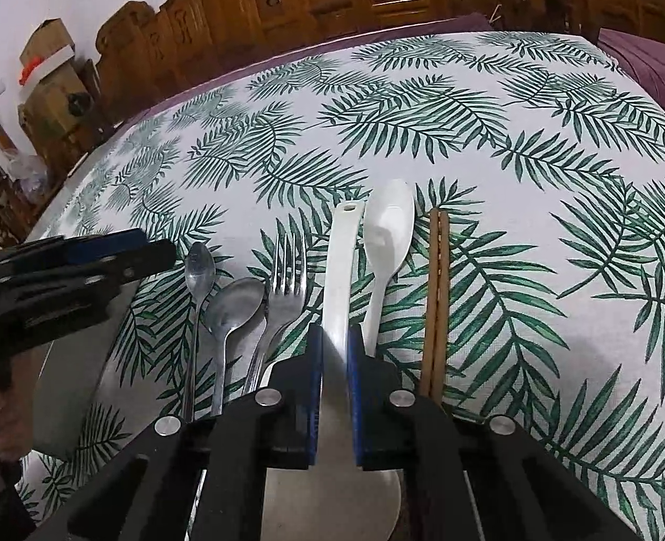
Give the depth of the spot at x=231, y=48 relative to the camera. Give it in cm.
I'd say 110 centimeters.
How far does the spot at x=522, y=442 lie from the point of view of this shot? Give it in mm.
The depth is 59 millimeters.
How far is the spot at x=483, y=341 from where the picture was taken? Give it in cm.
15 centimeters or so.
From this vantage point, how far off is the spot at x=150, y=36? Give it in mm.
1124 millimeters.
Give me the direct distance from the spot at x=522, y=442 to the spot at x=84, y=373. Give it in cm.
roughly 29 centimeters
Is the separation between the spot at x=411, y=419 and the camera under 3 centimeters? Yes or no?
no
